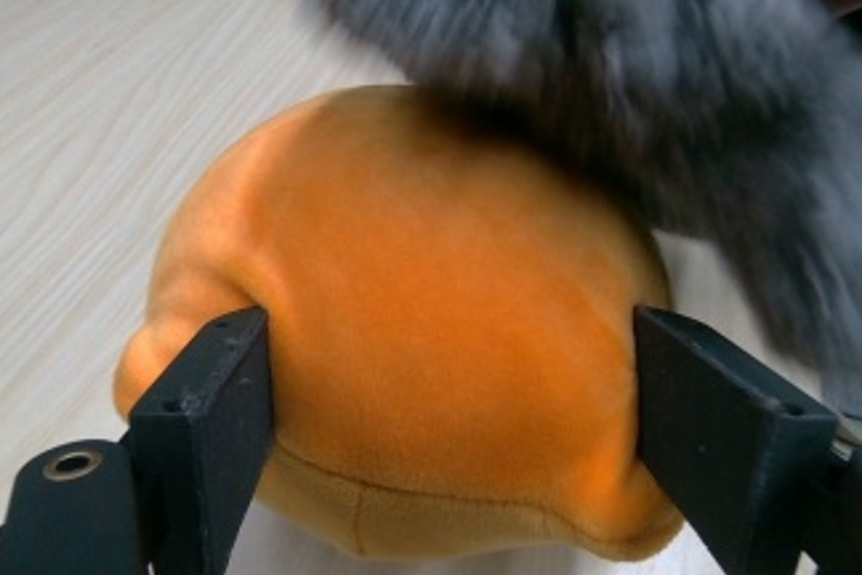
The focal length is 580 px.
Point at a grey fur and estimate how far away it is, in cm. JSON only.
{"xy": [703, 86], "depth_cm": 8.2}
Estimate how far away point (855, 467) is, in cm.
6.2
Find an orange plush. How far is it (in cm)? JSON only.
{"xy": [448, 272], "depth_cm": 8.7}
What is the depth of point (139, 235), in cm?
26.5
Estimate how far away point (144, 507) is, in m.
0.065
